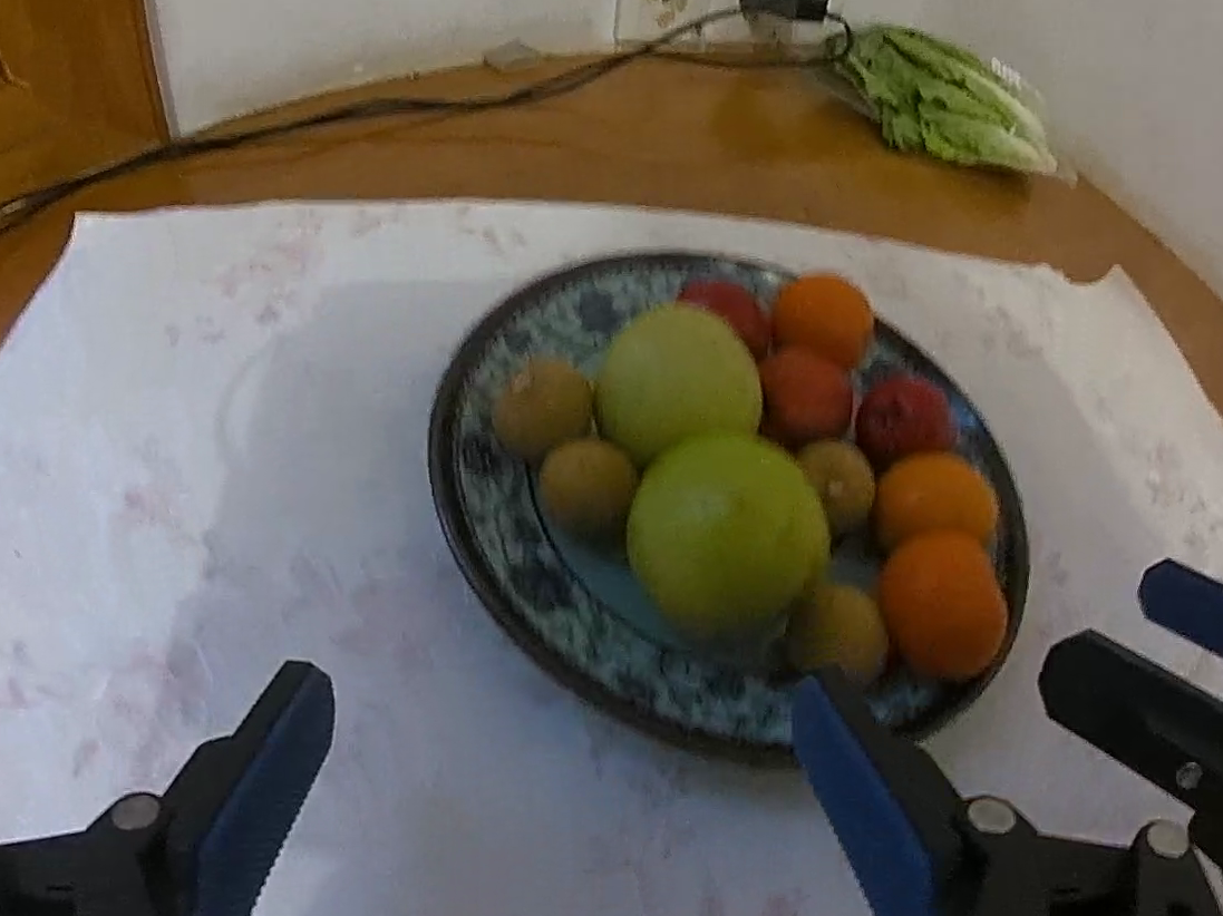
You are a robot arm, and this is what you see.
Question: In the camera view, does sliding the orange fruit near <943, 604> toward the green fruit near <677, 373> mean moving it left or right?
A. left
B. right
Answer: A

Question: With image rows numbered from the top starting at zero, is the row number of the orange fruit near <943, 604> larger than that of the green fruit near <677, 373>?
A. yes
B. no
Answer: A

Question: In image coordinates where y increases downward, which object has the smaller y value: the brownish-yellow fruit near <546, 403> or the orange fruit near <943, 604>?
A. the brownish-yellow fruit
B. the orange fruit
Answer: A

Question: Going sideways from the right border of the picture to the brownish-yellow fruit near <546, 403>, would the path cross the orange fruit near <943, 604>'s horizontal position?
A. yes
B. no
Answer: A

